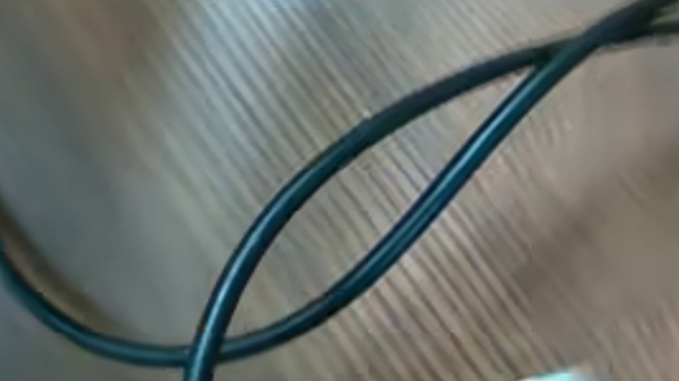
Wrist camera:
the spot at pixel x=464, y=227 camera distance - 15.3 centimeters
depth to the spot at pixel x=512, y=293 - 15.0 centimeters
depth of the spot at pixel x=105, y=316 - 14.8 centimeters
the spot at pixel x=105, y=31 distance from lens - 16.3 centimeters
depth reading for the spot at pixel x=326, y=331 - 14.8 centimeters
